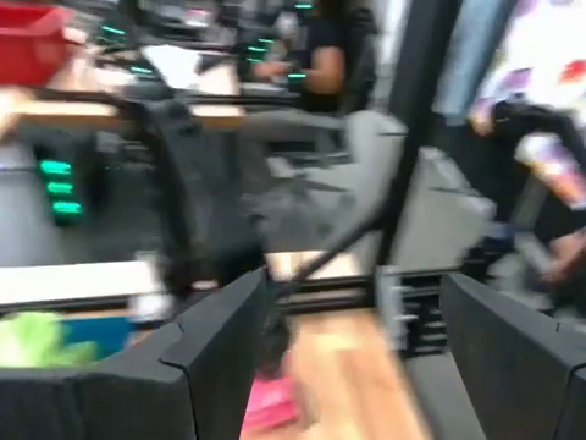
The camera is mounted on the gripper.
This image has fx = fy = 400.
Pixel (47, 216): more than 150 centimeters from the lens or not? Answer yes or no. yes
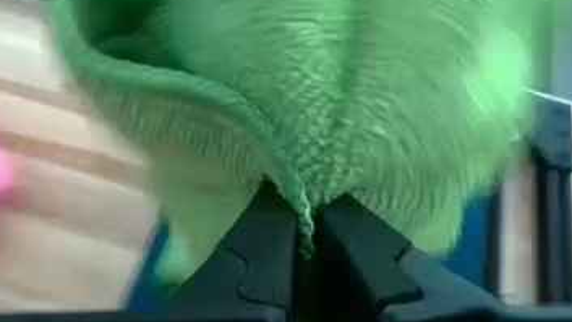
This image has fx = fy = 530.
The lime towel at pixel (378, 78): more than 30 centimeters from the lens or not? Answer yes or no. no
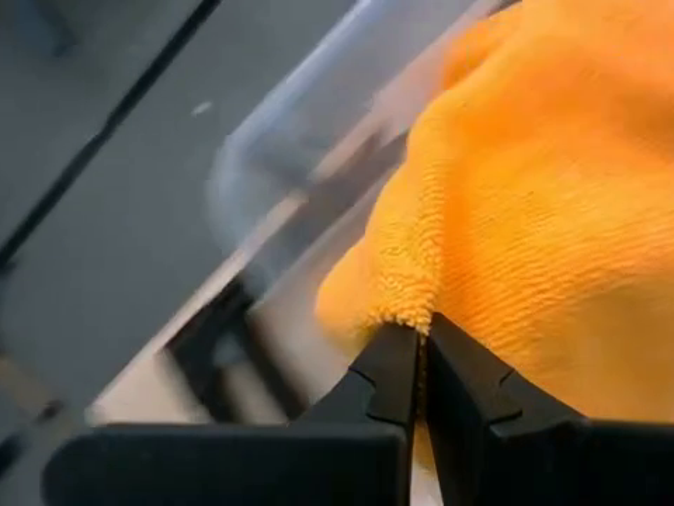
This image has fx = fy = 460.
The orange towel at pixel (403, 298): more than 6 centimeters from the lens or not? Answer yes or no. yes
